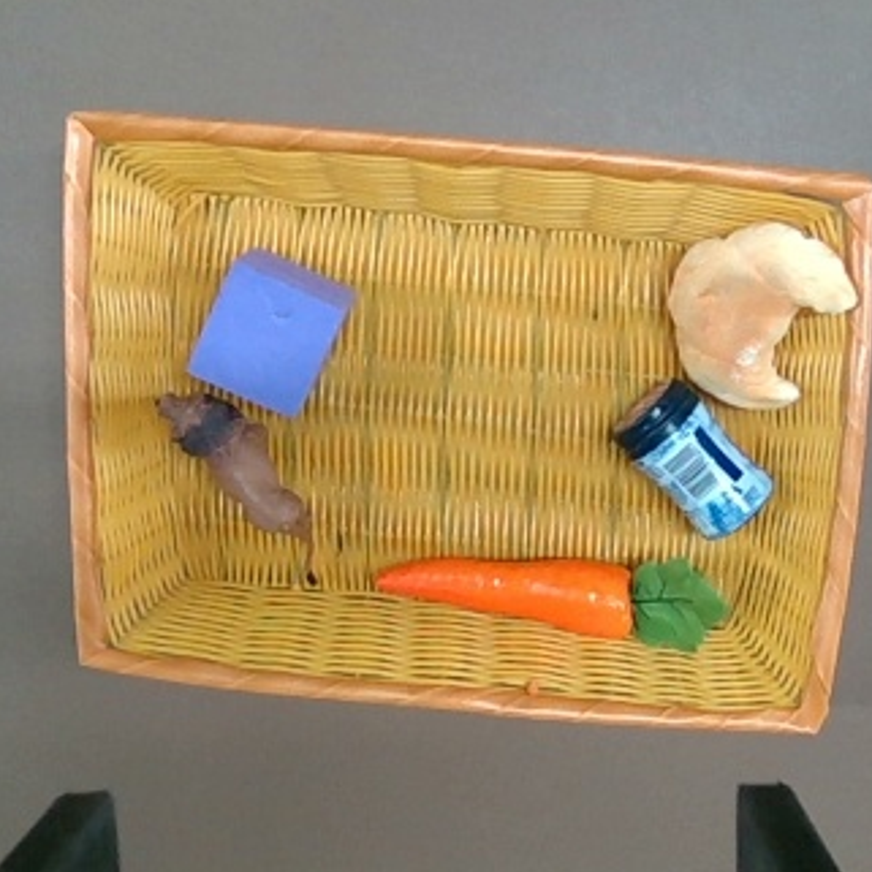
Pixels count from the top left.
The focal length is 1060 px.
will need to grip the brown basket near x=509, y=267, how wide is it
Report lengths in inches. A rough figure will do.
~15 inches.

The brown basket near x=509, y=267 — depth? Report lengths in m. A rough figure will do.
~0.56 meters.

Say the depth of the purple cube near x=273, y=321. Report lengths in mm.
~512 millimeters.

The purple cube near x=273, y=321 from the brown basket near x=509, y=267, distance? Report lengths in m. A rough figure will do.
~0.13 meters.

